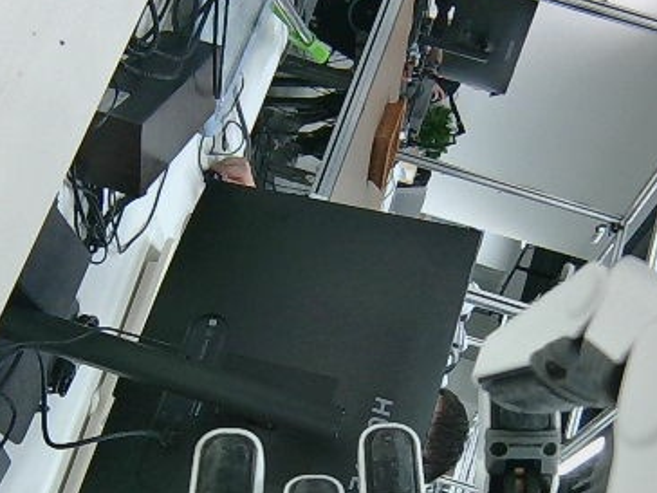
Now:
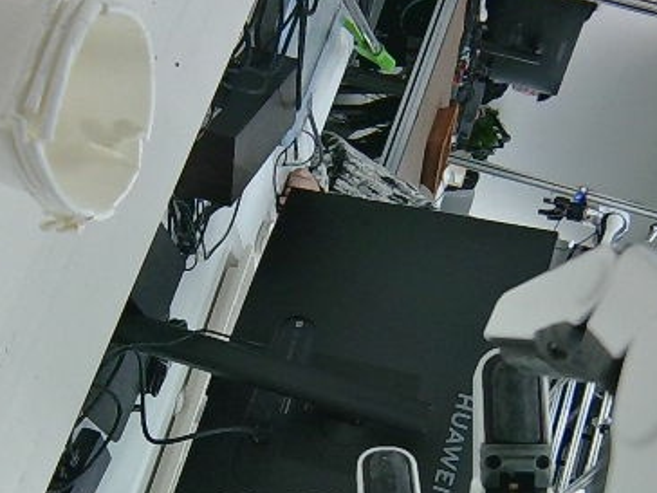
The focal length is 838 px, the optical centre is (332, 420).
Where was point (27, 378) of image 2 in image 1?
out of view
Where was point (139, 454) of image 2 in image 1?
[46, 456]
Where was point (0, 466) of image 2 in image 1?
out of view
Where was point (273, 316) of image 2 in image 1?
[185, 314]
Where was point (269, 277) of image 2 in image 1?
[182, 273]
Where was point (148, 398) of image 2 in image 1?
[54, 398]
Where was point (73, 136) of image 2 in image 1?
out of view
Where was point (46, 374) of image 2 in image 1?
out of view
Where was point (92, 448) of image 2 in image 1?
out of view
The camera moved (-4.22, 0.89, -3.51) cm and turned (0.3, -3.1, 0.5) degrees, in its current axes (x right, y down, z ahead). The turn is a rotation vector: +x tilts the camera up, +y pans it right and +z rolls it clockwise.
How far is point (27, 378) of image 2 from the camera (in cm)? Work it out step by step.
Match in image 1: out of view, so can't triangulate
Estimated depth ≈ 54.6 cm
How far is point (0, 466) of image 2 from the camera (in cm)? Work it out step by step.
Match in image 1: out of view, so can't triangulate
Estimated depth ≈ 54.5 cm
